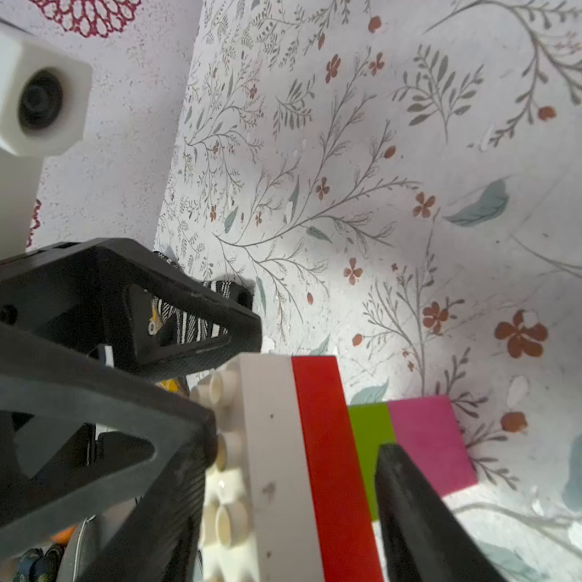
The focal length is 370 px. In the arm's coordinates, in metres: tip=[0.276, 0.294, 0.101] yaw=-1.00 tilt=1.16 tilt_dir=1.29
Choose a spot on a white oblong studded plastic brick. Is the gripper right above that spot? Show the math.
White oblong studded plastic brick: pixel (232, 516)
Spot straight below the gripper: (484, 439)
Gap right in the picture ≈ -0.010 m
Gap up in the picture ≈ -0.010 m
Picture right, in the arm's axes = (cos(yaw), sin(yaw)) = (cos(-1.00), sin(-1.00)) = (0.540, -0.841)
Picture up, in the arm's axes = (-sin(yaw), cos(yaw)) = (0.841, 0.540)
Move = gap right × picture right + gap up × picture up = -0.010 × (0.540, -0.841) + (-0.010) × (0.841, 0.540) = (-0.014, 0.003) m
New position = tip + move = (0.276, 0.294) + (-0.014, 0.003) = (0.262, 0.297) m
Distance to move = √((-0.014)² + 0.003²) = 0.014 m
Lined up (within 0.02 m)? 0.014 < 0.02, so yes
